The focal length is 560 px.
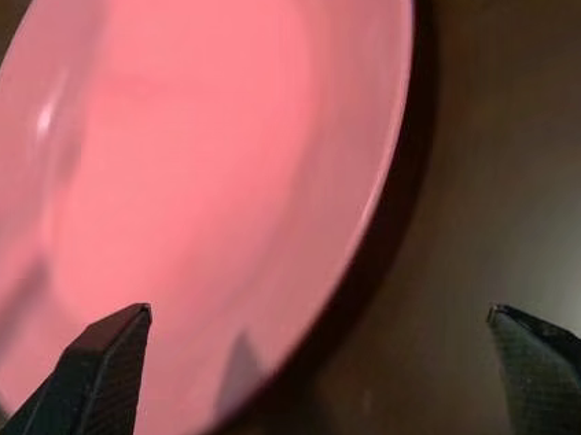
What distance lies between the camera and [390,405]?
123mm

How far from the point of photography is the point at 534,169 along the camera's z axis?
0.117 meters

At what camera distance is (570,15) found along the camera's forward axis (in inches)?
4.66

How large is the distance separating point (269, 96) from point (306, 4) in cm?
2.8

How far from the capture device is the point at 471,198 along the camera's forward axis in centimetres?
12.2

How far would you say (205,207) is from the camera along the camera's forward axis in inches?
6.77

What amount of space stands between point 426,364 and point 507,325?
0.028 meters

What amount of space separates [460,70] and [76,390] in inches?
4.15

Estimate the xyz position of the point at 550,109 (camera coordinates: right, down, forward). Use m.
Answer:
(0.052, -0.022, 0.117)

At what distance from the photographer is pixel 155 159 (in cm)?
19.6

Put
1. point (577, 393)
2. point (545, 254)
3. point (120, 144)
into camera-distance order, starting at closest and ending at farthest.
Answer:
point (577, 393), point (545, 254), point (120, 144)

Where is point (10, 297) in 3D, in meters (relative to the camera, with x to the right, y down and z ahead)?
(-0.115, 0.033, 0.219)

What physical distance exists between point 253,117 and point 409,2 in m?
0.060

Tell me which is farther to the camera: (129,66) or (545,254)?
(129,66)

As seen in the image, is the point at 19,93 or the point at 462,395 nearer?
the point at 462,395

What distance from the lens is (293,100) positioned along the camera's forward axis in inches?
6.34

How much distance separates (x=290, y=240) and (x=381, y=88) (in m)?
0.042

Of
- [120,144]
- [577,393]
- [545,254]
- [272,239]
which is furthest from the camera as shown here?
[120,144]

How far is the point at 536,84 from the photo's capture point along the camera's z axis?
4.70 inches

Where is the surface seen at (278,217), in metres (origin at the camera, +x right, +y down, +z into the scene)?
(-0.004, 0.000, 0.149)

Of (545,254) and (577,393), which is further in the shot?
(545,254)

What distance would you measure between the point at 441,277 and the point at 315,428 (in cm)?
4.8

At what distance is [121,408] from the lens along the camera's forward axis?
8.4 centimetres
